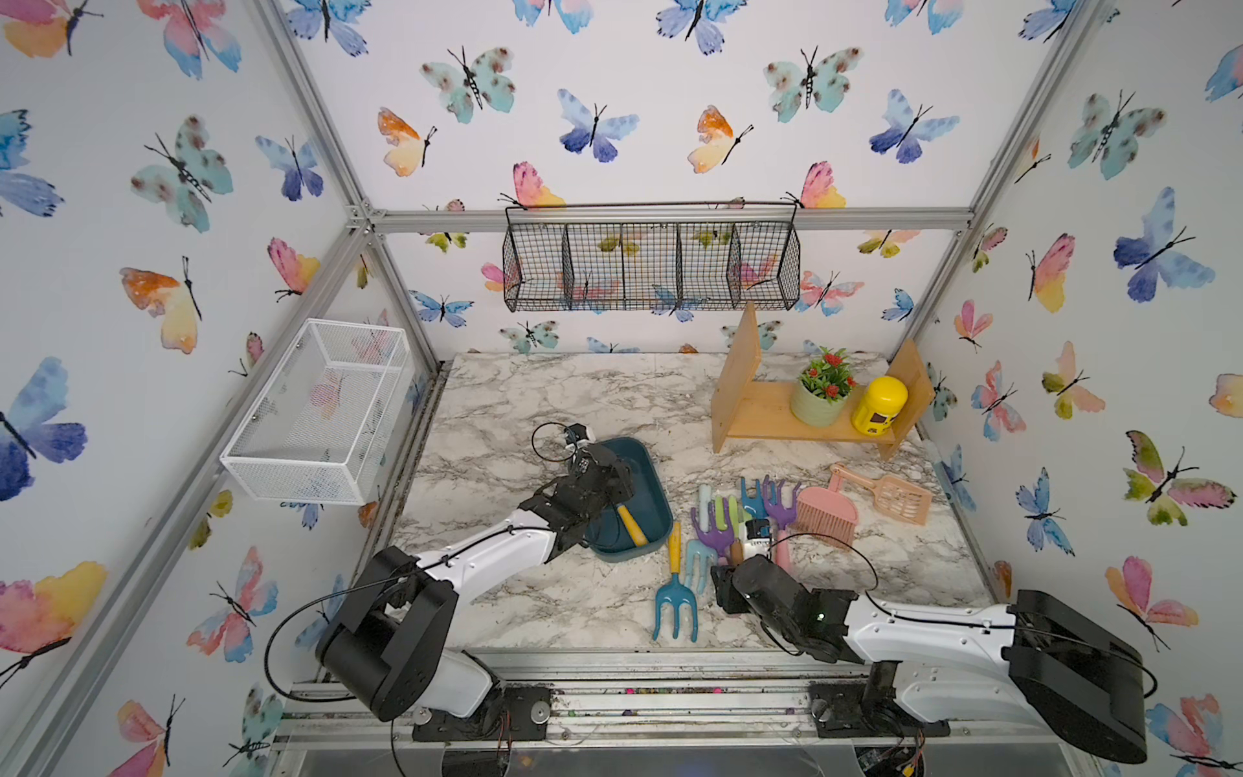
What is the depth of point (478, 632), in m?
0.838
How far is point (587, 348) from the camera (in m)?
1.259
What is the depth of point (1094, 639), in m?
0.452
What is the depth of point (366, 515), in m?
0.996
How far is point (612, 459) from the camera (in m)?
0.699
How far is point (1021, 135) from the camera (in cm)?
82.5
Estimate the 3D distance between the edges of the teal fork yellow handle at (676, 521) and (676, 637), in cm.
19.9
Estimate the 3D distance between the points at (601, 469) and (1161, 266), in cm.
76.7
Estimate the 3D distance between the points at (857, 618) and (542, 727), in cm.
49.2
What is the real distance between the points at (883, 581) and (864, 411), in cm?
31.8
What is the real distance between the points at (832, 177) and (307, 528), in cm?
113.1
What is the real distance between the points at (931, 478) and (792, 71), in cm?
81.4
